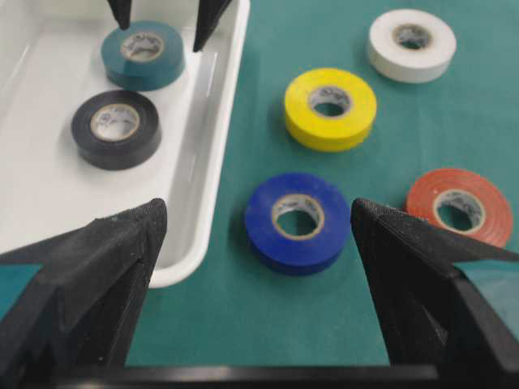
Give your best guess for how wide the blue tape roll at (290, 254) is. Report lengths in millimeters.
Approx. 73 mm.
